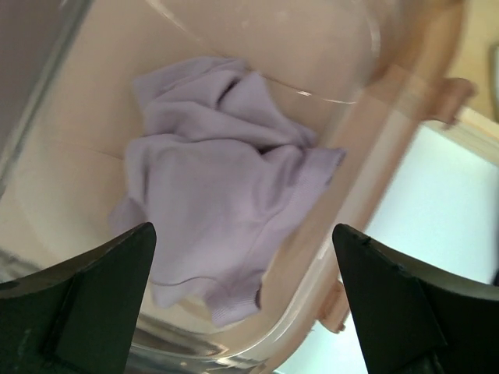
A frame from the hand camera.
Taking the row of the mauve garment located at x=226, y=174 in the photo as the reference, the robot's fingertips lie below it.
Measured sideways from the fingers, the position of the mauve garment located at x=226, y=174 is 19 millimetres left.
